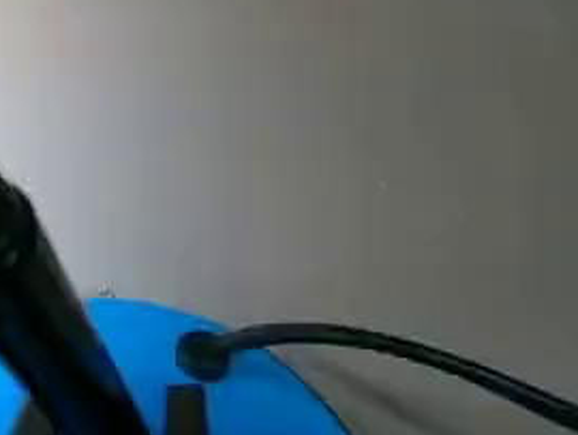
Need to know how much deeper the point at [561, 125] is than the point at [5, 352].
a. 11.2 in
b. 22.7 in
c. 5.5 in
d. 2.7 in

c

Camera-to-point at [272, 20] range?
a. 15.8 in
b. 9.5 in
c. 5.7 in

b

Between the point at [414, 26] and the point at [13, 221], which is at greater depth?
a. the point at [414, 26]
b. the point at [13, 221]

a

please estimate depth for the point at [118, 226]
a. 17.1 in
b. 8.6 in

b

Tell me the distance from the viewpoint to the point at [549, 350].
a. 14.4 in
b. 8.0 in

b

